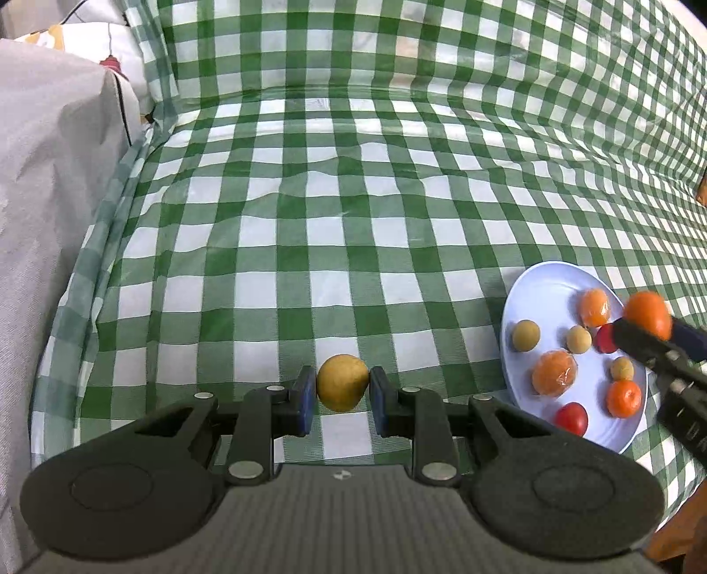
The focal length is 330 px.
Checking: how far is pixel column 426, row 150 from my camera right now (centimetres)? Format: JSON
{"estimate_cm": 37.5}
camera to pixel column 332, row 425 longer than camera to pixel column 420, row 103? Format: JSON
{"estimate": false}
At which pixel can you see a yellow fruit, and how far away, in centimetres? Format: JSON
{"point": [343, 382], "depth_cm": 13.7}
